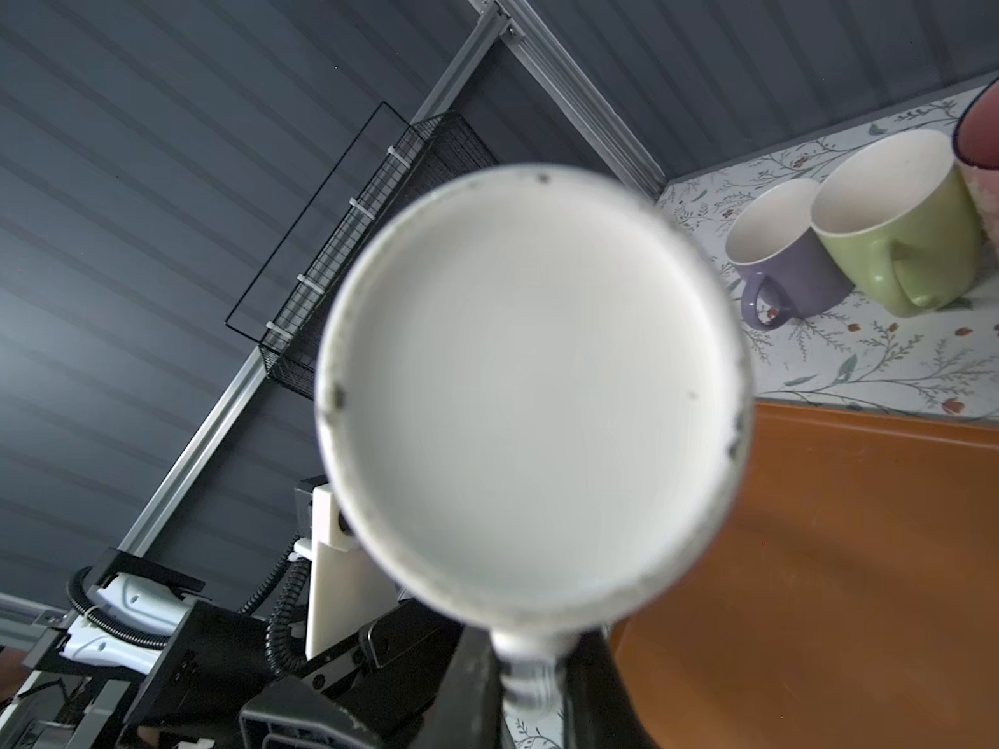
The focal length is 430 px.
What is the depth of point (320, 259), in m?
0.610
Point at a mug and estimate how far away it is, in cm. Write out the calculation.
Pixel: (911, 261)
Endpoints: (867, 146), (927, 311)
Apparent size = √((927 − 867)² + (311 − 146)²) = 176 px
Real size ≈ 11.8 cm
Distance from the camera = focal length × real size ÷ apparent size = 430 × 11.8 ÷ 176 = 28.8 cm
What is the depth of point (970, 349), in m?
0.287
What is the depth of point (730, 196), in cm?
58.9
